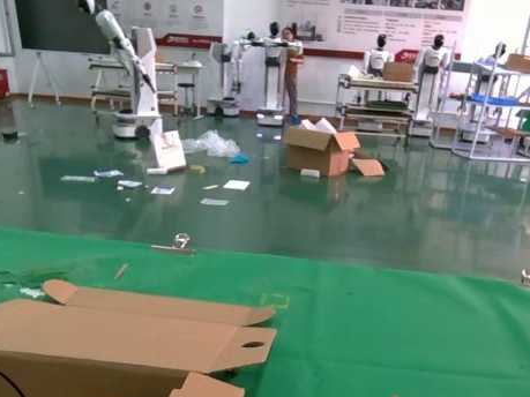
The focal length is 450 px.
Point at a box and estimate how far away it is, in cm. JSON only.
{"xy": [314, 149], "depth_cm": 401.5}
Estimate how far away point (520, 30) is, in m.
4.970
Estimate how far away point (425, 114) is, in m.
5.305
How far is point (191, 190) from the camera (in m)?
3.450
